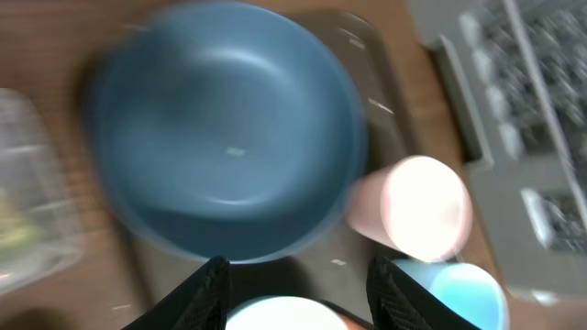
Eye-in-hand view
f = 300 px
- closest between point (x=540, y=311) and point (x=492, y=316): Point (x=492, y=316).
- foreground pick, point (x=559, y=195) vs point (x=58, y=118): Point (x=58, y=118).
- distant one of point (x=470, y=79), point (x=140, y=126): Point (x=470, y=79).
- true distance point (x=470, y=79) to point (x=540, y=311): 30.6 cm.
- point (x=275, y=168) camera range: 27.6 cm.
